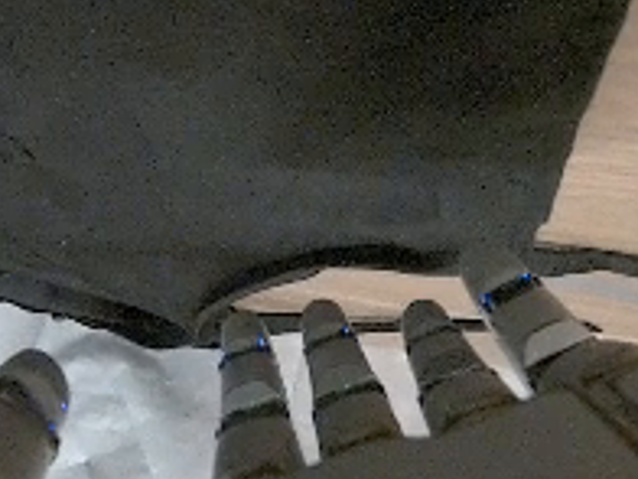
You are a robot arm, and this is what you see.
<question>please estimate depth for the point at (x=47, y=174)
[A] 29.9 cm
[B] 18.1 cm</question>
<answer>A</answer>
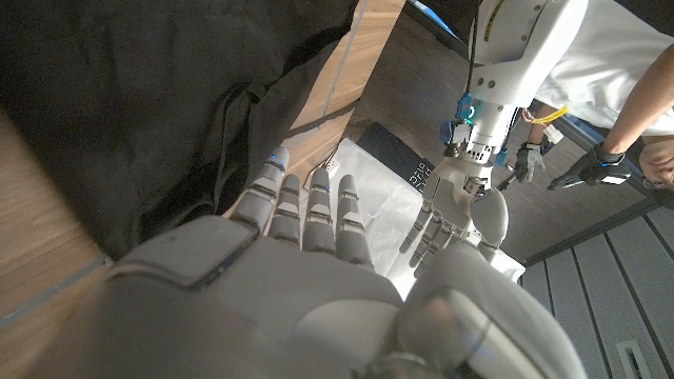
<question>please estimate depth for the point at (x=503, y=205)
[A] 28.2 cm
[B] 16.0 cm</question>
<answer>A</answer>
